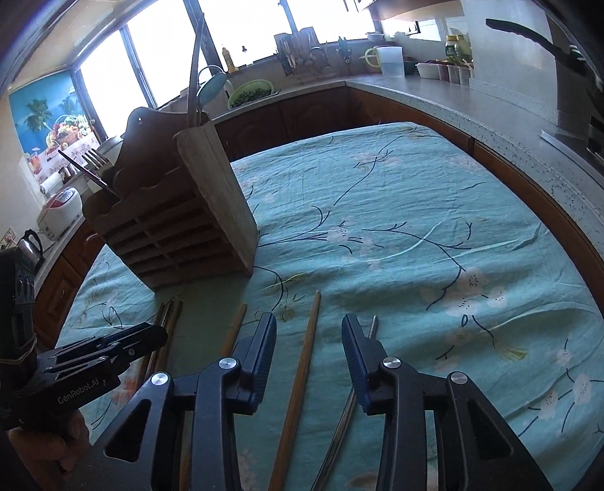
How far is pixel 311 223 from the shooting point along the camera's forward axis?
0.733 ft

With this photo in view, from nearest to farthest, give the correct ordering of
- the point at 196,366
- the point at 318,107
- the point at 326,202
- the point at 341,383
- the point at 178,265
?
the point at 341,383 < the point at 196,366 < the point at 178,265 < the point at 326,202 < the point at 318,107

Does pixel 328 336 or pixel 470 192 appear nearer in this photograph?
pixel 328 336

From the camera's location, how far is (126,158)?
159 millimetres

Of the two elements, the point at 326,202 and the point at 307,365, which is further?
the point at 326,202

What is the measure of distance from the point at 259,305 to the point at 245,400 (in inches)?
4.28

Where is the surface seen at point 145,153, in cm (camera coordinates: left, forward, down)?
(14.7, 15.9, -9.5)

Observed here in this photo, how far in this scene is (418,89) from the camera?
0.424 meters

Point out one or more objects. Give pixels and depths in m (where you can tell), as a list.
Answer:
- counter (433,83)
- metal chopstick (371,325): 0.138 m
- rice cooker (60,212)

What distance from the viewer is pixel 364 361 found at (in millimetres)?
80

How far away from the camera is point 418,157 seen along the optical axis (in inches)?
10.42

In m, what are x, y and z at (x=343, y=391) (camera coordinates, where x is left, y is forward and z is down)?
(-0.021, 0.115, 0.075)

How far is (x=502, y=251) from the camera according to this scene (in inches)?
5.48

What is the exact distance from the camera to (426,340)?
120mm

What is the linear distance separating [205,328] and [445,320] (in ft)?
0.578

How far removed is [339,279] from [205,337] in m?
0.114

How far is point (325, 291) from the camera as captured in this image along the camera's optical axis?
0.543 ft

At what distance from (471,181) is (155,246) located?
1.094ft
